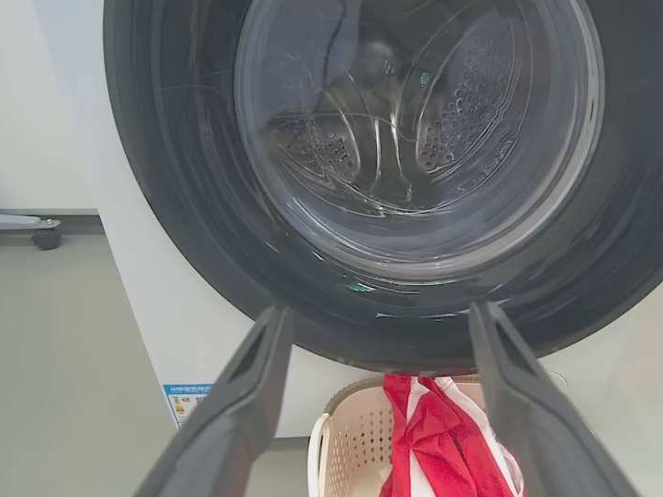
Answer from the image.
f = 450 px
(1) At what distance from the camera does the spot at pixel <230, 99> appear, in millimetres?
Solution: about 407 millimetres
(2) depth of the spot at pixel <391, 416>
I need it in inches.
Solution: about 20.6 inches
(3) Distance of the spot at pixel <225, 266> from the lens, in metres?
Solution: about 0.442 metres
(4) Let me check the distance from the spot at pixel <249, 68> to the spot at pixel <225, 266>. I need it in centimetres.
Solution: about 17.9 centimetres
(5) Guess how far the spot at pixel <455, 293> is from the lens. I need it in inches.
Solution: about 16.5 inches
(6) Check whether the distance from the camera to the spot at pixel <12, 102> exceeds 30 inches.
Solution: yes
